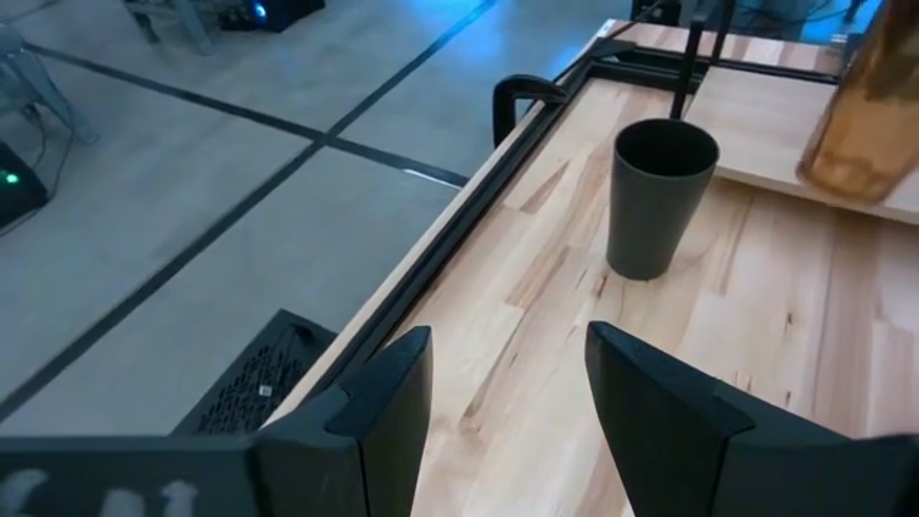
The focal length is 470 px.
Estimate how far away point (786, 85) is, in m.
0.544
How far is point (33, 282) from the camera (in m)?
1.774
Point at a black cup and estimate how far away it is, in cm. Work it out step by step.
Pixel: (665, 158)
Opposite edges: (612, 267), (681, 120)
Span in the image = √((681 - 612)² + (267 - 120)²) = 162 px
Physical span ≈ 14.1 cm
Distance = focal length · physical span / span in the image = 470 · 14.1 / 162 = 40.9 cm
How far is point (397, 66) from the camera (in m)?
2.582
